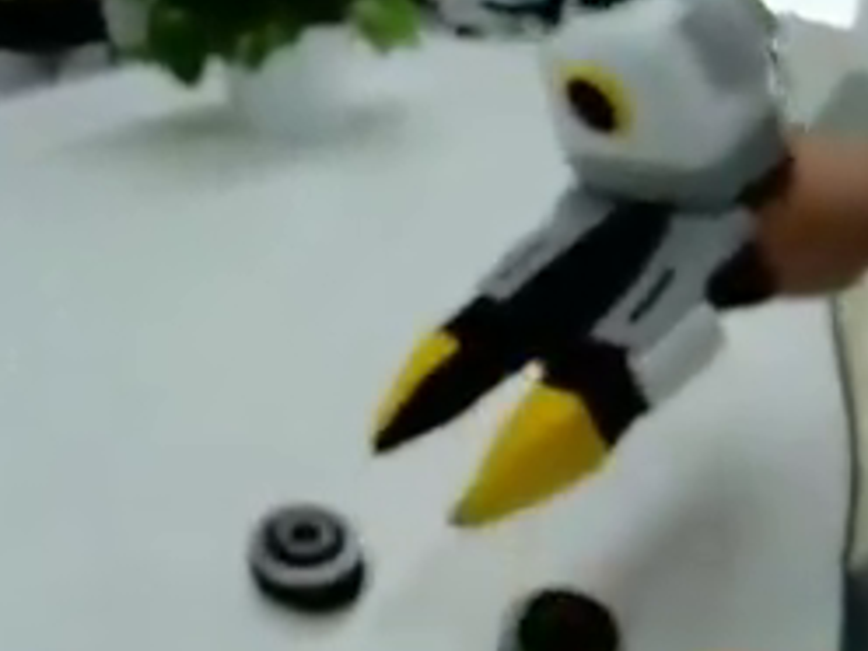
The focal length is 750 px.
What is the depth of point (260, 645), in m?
0.241
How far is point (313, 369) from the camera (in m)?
0.396
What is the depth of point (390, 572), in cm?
27.3
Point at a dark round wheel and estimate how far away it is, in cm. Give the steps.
Position in the image: (309, 565)
Edges: (250, 560), (362, 560)
Span in the image = 362 − 250 = 112 px
Actual span ≈ 4.0 cm
Depth = focal length × actual span / span in the image = 750 × 4.0 / 112 = 26.8 cm
